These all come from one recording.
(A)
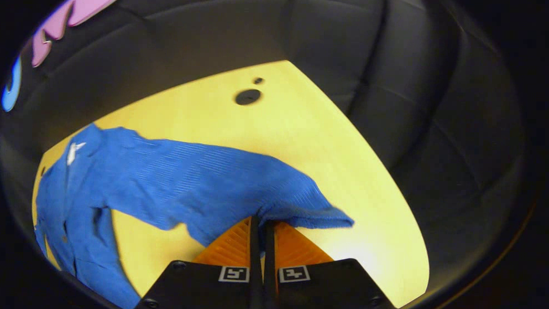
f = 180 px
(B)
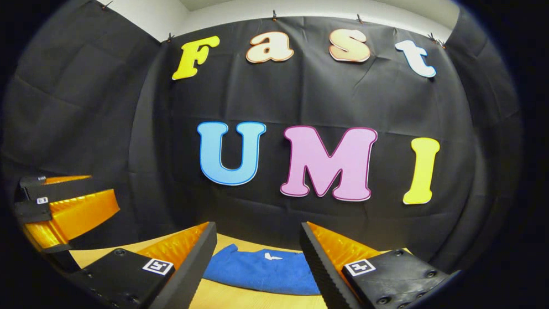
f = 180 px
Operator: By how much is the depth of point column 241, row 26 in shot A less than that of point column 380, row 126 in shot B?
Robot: 32.4 cm
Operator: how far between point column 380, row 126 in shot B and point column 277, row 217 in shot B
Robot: Approx. 60.8 cm
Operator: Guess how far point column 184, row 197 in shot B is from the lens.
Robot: Approx. 85.0 cm
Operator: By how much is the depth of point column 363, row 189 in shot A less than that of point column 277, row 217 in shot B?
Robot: 53.4 cm
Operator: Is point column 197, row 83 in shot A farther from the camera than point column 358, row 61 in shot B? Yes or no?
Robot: No
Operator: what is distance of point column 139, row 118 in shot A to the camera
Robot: Approx. 31.0 cm
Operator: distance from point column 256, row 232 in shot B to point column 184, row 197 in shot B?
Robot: Approx. 44.3 cm
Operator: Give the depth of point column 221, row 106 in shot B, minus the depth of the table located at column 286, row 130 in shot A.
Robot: 52.8 cm
